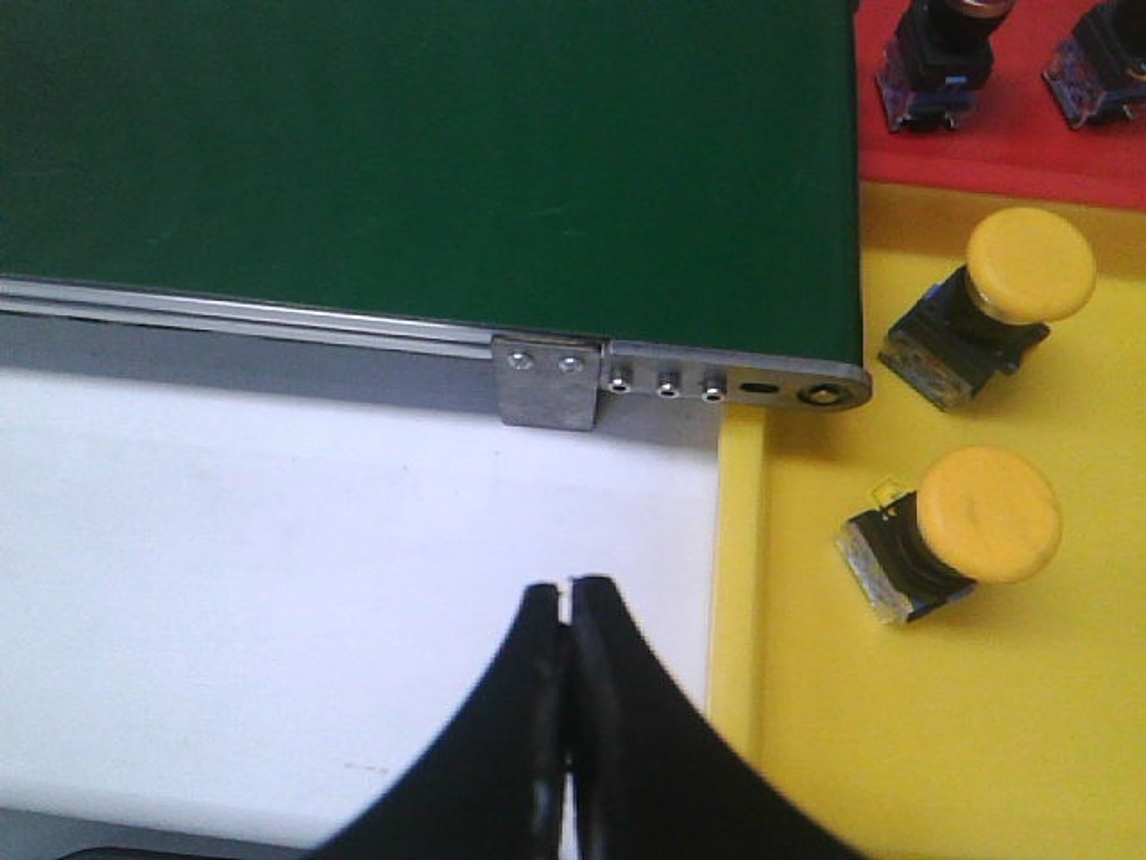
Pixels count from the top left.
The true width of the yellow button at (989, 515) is 4 cm.
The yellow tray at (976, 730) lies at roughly 29 cm from the camera.
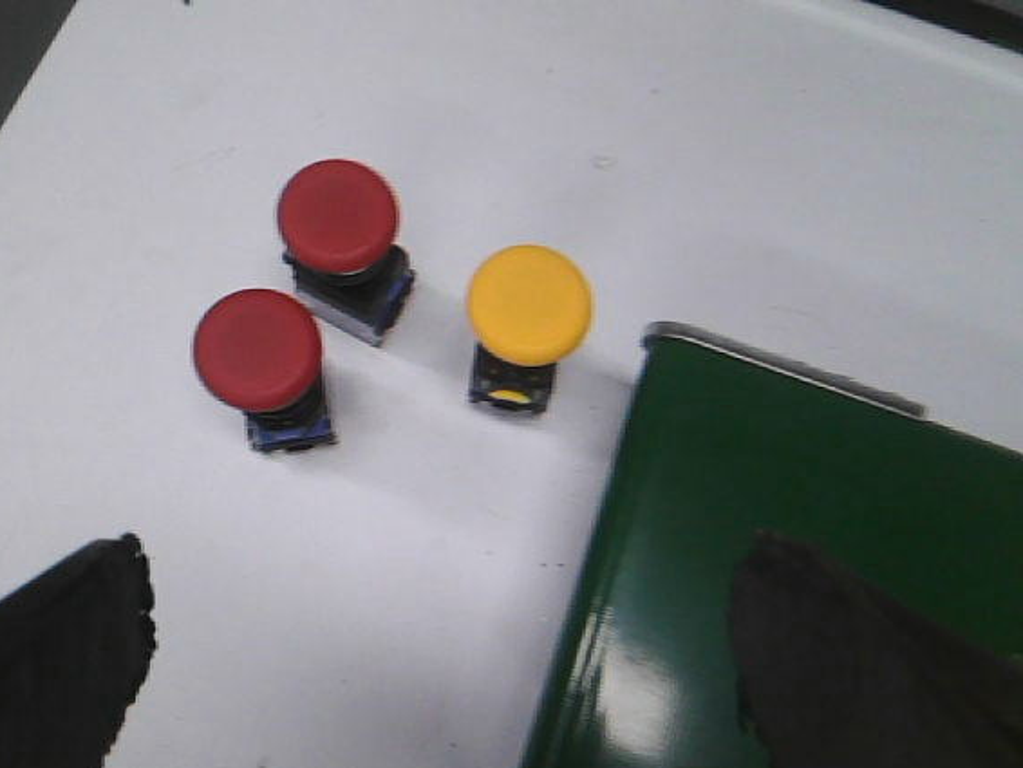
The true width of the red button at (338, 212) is 4 cm.
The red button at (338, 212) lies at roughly 28 cm from the camera.
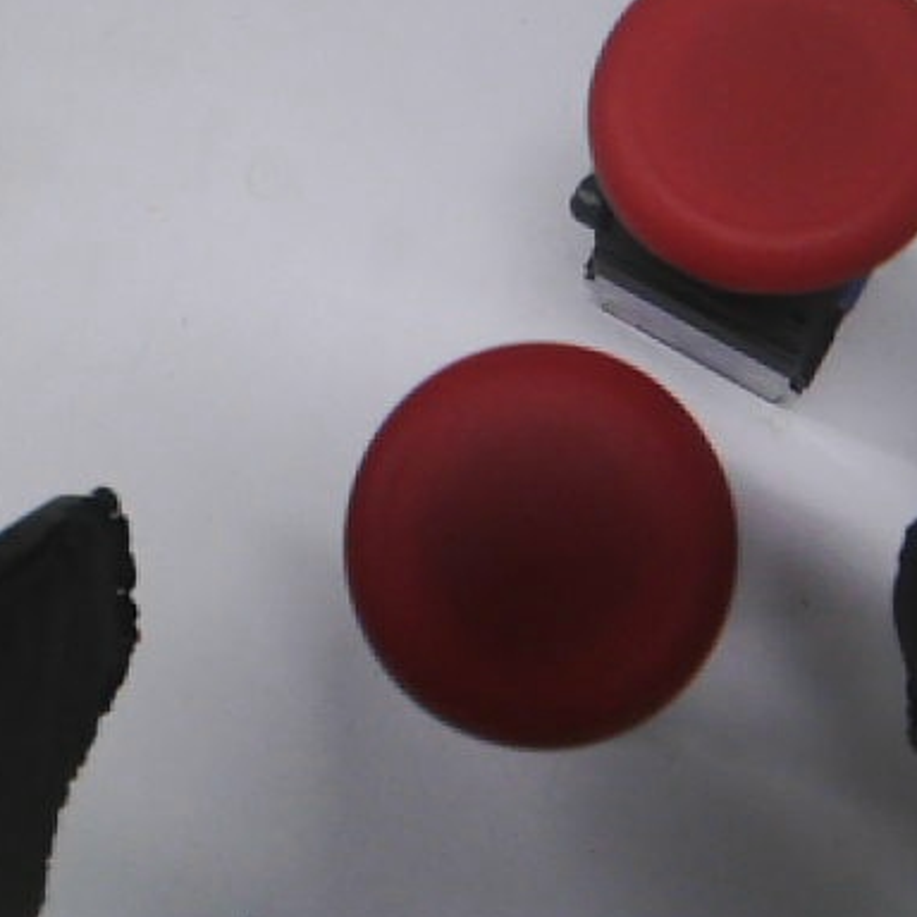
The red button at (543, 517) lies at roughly 11 cm from the camera.
